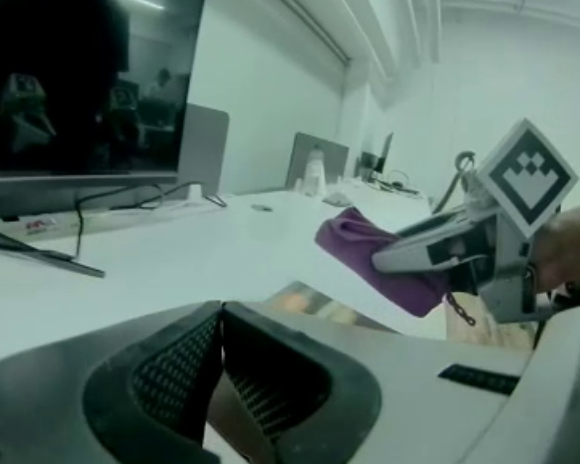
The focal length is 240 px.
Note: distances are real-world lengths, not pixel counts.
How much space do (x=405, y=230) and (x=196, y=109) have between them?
1.571ft

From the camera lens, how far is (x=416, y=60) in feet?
6.611

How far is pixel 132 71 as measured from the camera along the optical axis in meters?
0.218

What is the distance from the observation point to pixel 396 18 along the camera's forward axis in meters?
1.762

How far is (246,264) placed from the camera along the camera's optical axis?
1.288 ft

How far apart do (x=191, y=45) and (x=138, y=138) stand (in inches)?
6.57

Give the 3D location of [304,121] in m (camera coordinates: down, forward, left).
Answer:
(-0.723, 1.524, -0.121)

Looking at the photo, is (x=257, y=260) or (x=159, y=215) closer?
(x=257, y=260)

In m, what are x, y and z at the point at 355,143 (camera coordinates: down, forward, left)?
(-0.727, 2.019, -0.583)

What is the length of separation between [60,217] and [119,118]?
0.786ft

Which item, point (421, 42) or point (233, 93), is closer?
point (233, 93)

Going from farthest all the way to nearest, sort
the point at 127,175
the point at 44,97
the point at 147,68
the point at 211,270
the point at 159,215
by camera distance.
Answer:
1. the point at 159,215
2. the point at 211,270
3. the point at 127,175
4. the point at 147,68
5. the point at 44,97

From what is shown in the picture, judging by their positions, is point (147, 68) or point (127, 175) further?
point (127, 175)

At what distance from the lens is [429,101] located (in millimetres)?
2467

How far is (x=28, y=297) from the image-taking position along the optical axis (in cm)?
16.5

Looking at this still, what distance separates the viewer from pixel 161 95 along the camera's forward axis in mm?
269

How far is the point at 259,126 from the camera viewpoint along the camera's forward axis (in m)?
1.142

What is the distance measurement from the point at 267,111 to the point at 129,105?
1.030m

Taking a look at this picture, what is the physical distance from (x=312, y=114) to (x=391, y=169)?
5.295 feet

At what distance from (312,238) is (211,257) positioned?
26.0 centimetres

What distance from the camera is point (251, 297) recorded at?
0.314 meters

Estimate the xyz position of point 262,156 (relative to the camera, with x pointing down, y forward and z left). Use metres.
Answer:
(-0.404, 1.258, 0.136)

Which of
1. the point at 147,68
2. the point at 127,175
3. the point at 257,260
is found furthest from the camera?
the point at 257,260
